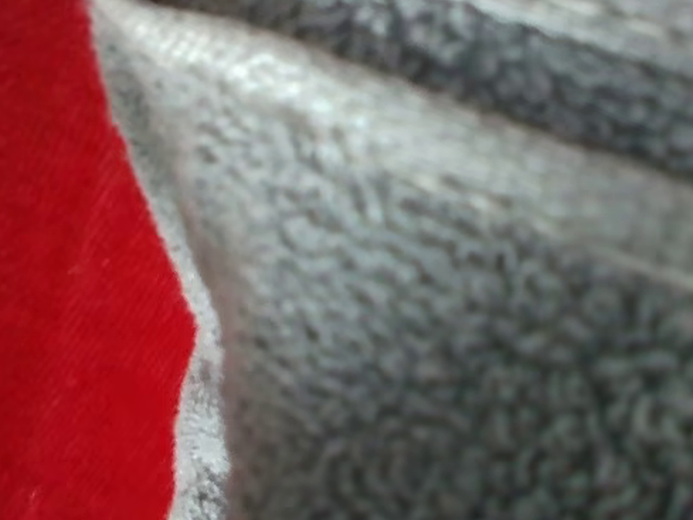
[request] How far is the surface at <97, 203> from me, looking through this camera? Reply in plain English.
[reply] Measured from the camera, the surface at <97, 203> is 10.3 in away.
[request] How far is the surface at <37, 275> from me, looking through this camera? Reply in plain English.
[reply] Measured from the camera, the surface at <37, 275> is 11.1 in away.
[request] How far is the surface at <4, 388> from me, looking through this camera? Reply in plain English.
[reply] Measured from the camera, the surface at <4, 388> is 12.3 in away.
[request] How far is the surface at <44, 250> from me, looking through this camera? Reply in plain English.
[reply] Measured from the camera, the surface at <44, 250> is 10.8 in away.
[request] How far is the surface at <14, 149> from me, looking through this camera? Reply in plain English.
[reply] Measured from the camera, the surface at <14, 149> is 10.0 in away.
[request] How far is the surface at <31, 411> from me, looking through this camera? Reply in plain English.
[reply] Measured from the camera, the surface at <31, 411> is 12.5 in away.
